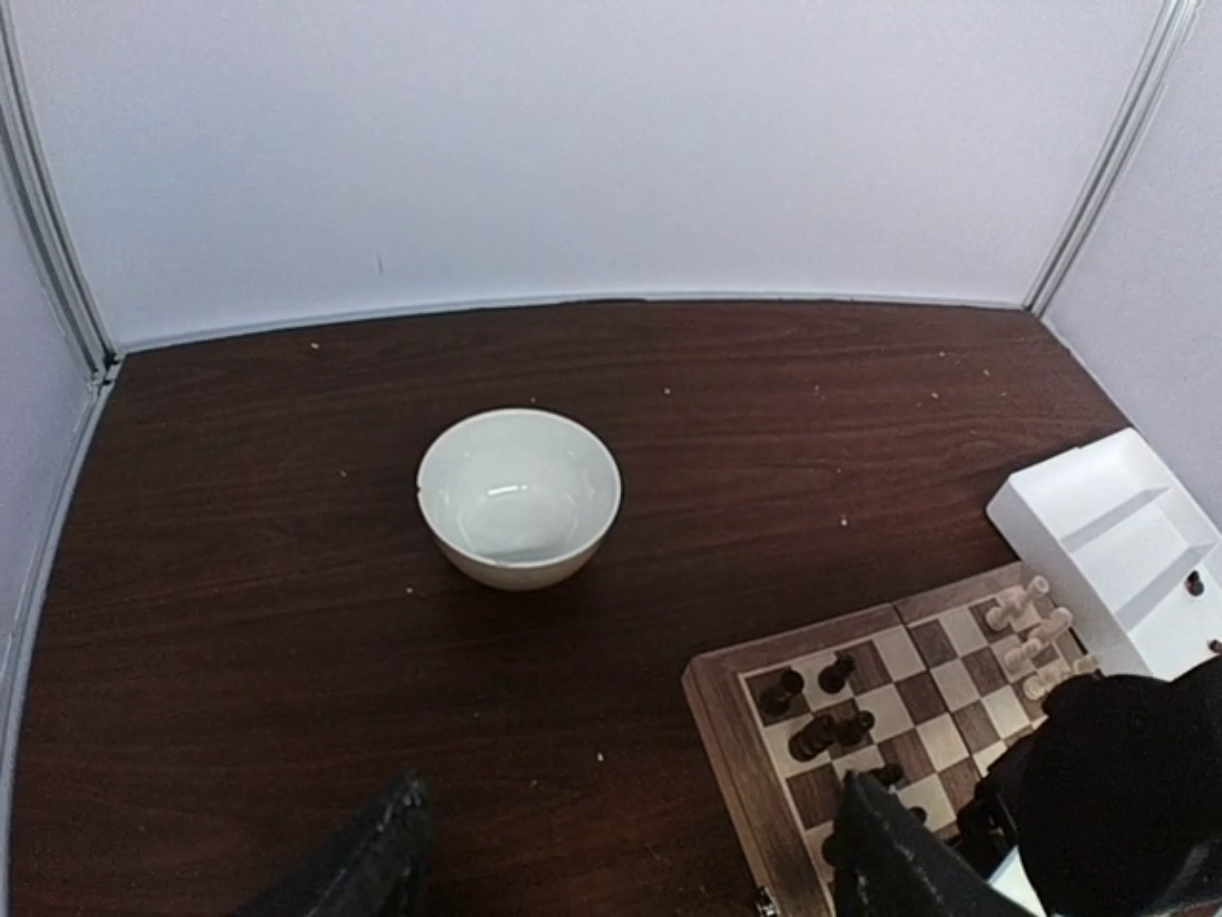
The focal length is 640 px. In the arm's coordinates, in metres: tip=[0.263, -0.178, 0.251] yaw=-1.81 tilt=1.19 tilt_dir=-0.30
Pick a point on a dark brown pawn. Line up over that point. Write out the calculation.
Dark brown pawn: pixel (812, 740)
Spot straight below the gripper: (562, 915)
Gap right in the picture ≈ 0.118 m
Gap up in the picture ≈ 0.083 m
Picture right, in the arm's axes = (cos(yaw), sin(yaw)) = (cos(-1.81), sin(-1.81)) = (-0.237, -0.972)
Picture up, in the arm's axes = (-sin(yaw), cos(yaw)) = (0.972, -0.237)
Move = gap right · picture right + gap up · picture up = 0.118 · (-0.237, -0.972) + 0.083 · (0.972, -0.237) = (0.053, -0.134) m
New position = tip + move = (0.263, -0.178) + (0.053, -0.134) = (0.316, -0.312) m
Distance to move = √(0.053² + (-0.134)²) = 0.144 m
Lined up before the move (within 0.02 m)? 0.144 ≥ 0.02, so no
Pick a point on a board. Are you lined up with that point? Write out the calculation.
Board: pixel (936, 686)
Spot straight below the gripper: (562, 915)
Gap right in the picture ≈ 0.218 m
Gap up in the picture ≈ 0.123 m
Picture right, in the arm's axes = (cos(yaw), sin(yaw)) = (cos(-1.81), sin(-1.81)) = (-0.237, -0.972)
Picture up, in the arm's axes = (-sin(yaw), cos(yaw)) = (0.972, -0.237)
Move = gap right · picture right + gap up · picture up = 0.218 · (-0.237, -0.972) + 0.123 · (0.972, -0.237) = (0.068, -0.241) m
New position = tip + move = (0.263, -0.178) + (0.068, -0.241) = (0.331, -0.419) m
Distance to move = √(0.068² + (-0.241)²) = 0.250 m
Lined up (within 0.02 m)? 0.250 ≥ 0.02, so no
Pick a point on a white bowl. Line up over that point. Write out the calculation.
White bowl: pixel (516, 486)
Spot straight below the gripper: (562, 915)
Gap right in the picture ≈ -0.048 m
Gap up in the picture ≈ 0.250 m
Picture right, in the arm's axes = (cos(yaw), sin(yaw)) = (cos(-1.81), sin(-1.81)) = (-0.237, -0.972)
Picture up, in the arm's axes = (-sin(yaw), cos(yaw)) = (0.972, -0.237)
Move = gap right · picture right + gap up · picture up = -0.048 · (-0.237, -0.972) + 0.250 · (0.972, -0.237) = (0.254, -0.013) m
New position = tip + move = (0.263, -0.178) + (0.254, -0.013) = (0.517, -0.191) m
Distance to move = √(0.254² + (-0.013)²) = 0.254 m
Lined up before the move (within 0.02 m)? 0.254 ≥ 0.02, so no
